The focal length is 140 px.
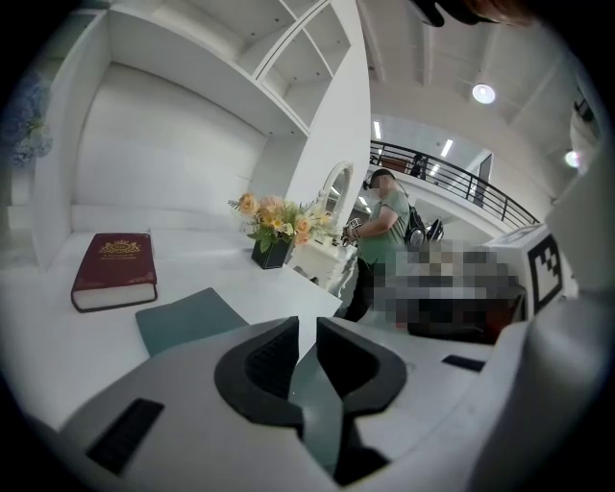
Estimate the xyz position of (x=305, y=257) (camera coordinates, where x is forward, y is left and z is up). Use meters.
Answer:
(1.170, 0.020, -0.090)

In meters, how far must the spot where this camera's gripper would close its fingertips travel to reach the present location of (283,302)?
0.279

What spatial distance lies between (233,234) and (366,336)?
680 millimetres

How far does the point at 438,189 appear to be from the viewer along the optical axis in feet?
9.472

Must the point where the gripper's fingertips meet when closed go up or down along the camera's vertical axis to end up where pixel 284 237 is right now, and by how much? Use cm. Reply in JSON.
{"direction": "up", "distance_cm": 7.4}

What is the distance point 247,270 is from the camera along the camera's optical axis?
431 mm

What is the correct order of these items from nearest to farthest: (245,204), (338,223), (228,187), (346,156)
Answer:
(245,204)
(228,187)
(346,156)
(338,223)

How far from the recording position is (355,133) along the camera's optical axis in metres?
1.252

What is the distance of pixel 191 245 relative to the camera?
40.4 cm

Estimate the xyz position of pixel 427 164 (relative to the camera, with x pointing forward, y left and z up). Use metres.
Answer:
(3.135, -3.414, 2.327)

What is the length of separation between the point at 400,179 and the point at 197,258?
14.936 feet

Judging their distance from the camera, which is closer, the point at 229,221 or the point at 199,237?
the point at 199,237

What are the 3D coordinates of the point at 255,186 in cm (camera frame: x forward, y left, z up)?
(63.9, 24.9, 28.1)

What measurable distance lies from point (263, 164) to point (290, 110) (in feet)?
0.938

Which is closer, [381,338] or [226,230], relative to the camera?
[381,338]

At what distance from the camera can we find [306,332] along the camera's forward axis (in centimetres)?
29.4

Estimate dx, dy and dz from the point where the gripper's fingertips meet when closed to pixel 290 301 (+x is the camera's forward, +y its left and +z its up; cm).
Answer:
(26.9, 5.4, -9.7)

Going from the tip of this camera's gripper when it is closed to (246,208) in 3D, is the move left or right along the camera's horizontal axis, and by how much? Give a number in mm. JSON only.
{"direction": "left", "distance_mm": 136}

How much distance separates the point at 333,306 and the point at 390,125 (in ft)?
19.928

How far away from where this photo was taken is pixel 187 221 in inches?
18.85

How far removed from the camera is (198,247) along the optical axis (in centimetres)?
41.5

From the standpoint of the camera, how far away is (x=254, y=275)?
0.423 metres

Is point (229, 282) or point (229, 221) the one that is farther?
point (229, 221)

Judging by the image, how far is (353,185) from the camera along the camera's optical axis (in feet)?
5.737

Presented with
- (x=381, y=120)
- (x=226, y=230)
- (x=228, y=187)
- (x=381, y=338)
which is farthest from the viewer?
(x=381, y=120)

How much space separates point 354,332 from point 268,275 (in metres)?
0.415
